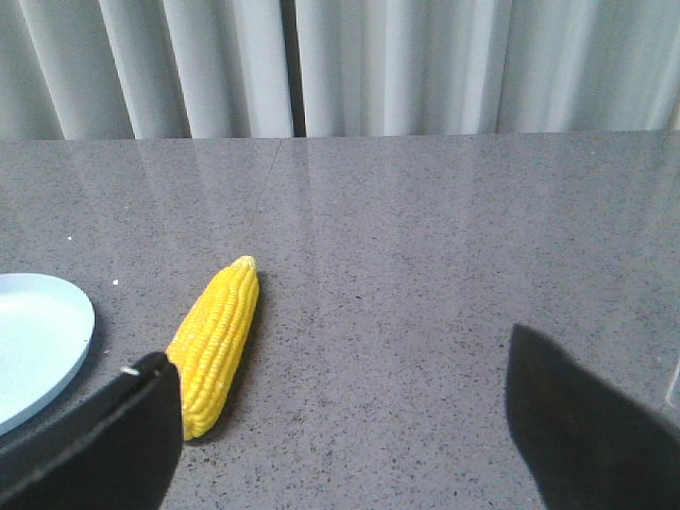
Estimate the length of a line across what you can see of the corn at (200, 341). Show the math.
True size ≈ 4.8 cm
Opposite edges: (176, 333), (241, 355)
Apparent size = √((241 − 176)² + (355 − 333)²) = 69 px
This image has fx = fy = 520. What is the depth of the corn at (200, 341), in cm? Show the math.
Distance = focal length × true size / apparent size = 520 × 4.8 / 69 = 36.2 cm
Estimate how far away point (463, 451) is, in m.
0.34
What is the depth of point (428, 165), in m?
0.67
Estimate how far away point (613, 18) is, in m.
0.68
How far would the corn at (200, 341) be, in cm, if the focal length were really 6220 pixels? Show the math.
Distance = focal length × true size / apparent size = 6220 × 4.8 / 69 = 432.7 cm
